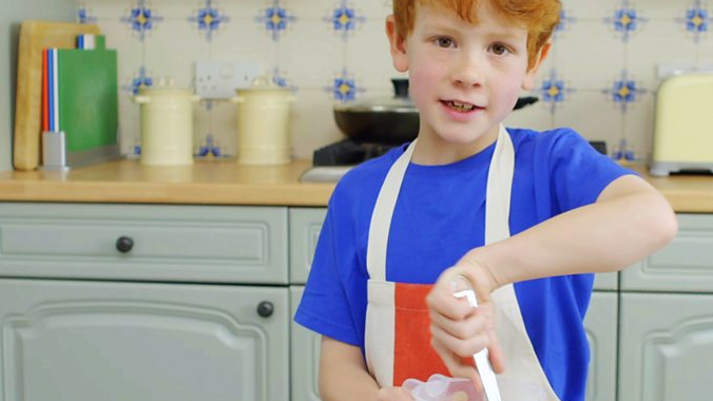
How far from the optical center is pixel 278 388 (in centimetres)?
229

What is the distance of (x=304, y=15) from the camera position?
2782 millimetres

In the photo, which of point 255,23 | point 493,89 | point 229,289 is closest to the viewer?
point 493,89

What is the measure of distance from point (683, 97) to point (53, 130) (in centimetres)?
122

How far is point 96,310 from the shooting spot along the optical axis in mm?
2348

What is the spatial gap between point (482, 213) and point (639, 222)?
0.25 m

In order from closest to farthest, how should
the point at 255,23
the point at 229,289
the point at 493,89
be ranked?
the point at 493,89
the point at 229,289
the point at 255,23

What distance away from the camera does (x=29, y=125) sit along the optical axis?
2.53 m

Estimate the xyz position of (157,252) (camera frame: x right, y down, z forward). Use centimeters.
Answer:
(-35, 9, 230)

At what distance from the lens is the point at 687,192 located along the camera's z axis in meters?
2.12

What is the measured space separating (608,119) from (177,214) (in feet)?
3.13

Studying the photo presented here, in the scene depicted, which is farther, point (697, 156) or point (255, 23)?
point (255, 23)

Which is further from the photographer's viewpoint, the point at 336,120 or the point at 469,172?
the point at 336,120

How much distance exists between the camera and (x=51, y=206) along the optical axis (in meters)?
2.32

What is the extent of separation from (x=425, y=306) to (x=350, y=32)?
163 cm

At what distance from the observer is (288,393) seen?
2290 mm

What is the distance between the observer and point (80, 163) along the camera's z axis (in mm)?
2639

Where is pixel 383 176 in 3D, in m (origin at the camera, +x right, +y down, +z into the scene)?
(0.03, -0.02, 1.27)

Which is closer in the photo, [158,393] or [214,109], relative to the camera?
[158,393]

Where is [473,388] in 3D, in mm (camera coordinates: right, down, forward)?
(85, 138, 930)

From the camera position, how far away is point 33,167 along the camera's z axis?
2.54 meters

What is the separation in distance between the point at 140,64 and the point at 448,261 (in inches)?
69.7

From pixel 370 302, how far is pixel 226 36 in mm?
1683
